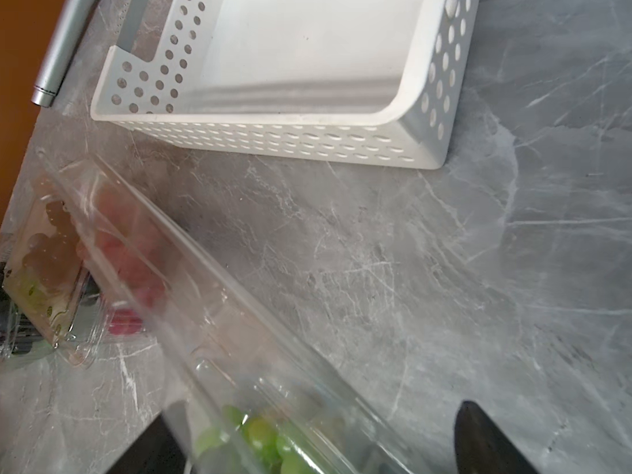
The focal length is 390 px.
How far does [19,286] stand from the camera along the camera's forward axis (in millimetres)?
354

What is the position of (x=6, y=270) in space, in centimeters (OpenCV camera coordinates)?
(-29.7, 2.9, 37.8)

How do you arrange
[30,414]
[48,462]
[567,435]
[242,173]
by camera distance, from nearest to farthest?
1. [567,435]
2. [242,173]
3. [48,462]
4. [30,414]

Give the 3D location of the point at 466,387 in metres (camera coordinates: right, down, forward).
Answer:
(0.076, 0.070, 0.202)

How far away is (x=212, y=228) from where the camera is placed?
336mm

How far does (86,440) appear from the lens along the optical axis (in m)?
0.376

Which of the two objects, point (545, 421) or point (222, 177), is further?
point (222, 177)

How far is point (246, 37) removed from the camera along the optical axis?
0.358 m

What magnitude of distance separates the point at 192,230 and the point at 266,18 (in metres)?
0.195

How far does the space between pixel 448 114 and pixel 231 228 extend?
0.624ft

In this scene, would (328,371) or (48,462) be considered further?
(48,462)

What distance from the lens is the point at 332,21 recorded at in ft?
0.987

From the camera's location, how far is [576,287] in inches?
7.18

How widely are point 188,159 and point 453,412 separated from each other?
0.993 feet

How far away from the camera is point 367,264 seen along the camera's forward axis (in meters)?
0.247

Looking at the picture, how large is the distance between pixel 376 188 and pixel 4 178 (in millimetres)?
691

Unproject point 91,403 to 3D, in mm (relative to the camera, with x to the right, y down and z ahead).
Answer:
(-213, 145, 384)

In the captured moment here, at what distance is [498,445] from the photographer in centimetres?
8.1

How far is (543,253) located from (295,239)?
156 millimetres

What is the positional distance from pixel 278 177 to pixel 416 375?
0.166 meters

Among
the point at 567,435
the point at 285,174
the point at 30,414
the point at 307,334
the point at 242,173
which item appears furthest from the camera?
the point at 30,414

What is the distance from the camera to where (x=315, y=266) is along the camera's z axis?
26.8cm
